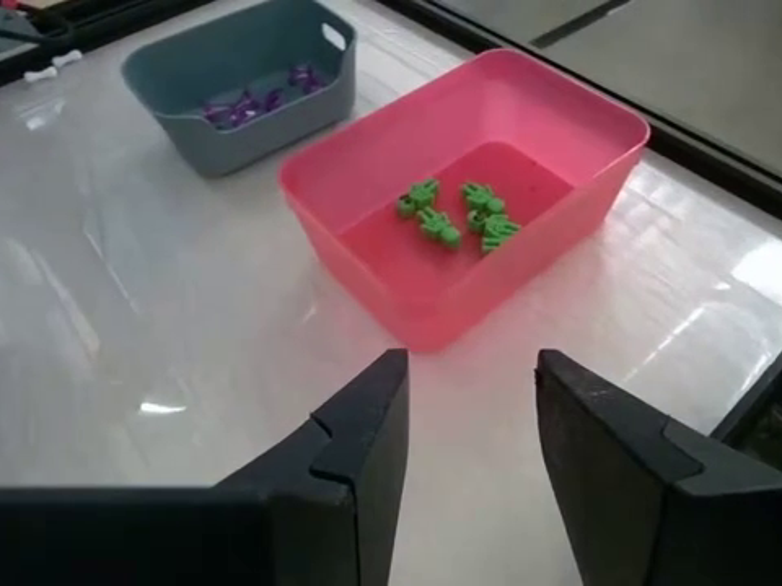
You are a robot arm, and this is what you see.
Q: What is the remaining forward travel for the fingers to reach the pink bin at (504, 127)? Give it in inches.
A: The forward offset of the pink bin at (504, 127) from the gripper's fingertips along the gripper's axis is 12.0 inches.
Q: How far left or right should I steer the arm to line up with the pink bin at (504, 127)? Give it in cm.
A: To line the gripper up with the pink bin at (504, 127), it needs to move 4.0 centimeters to the right.
